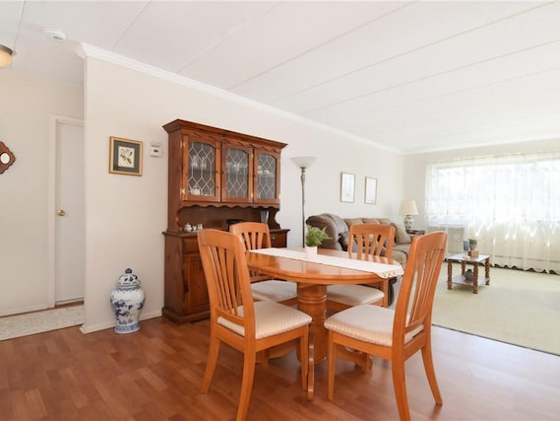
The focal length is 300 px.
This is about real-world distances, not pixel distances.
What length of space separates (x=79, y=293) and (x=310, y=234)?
2.97 m

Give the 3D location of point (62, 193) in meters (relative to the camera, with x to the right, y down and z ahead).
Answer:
(-2.40, -0.19, 3.44)

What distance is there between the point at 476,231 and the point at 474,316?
11.8 feet

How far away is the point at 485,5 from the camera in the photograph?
1.97 m

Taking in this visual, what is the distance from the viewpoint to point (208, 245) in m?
1.69

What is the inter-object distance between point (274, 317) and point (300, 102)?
3000 millimetres

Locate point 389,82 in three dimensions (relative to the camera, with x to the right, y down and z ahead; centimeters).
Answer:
(118, -138, 322)

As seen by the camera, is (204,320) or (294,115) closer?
(204,320)

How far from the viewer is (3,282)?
3.09 m

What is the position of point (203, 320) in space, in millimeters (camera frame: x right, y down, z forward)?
(-741, 1071, 2971)

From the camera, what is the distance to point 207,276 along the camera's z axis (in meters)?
1.73

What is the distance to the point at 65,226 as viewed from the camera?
3464 mm

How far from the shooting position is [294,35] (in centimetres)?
241

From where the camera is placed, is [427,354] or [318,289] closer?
[427,354]

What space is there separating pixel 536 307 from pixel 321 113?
3.59 metres

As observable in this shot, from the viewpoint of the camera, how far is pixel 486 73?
2.92 m

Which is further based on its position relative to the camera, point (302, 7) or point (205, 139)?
point (205, 139)

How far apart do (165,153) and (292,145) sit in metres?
1.95

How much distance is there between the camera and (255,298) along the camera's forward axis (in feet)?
7.51

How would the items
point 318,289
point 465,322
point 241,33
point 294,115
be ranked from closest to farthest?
point 318,289 → point 241,33 → point 465,322 → point 294,115

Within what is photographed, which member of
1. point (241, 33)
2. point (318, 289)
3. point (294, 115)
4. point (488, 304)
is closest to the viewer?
point (318, 289)

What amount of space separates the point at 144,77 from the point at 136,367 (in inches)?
101

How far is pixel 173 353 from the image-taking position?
230cm
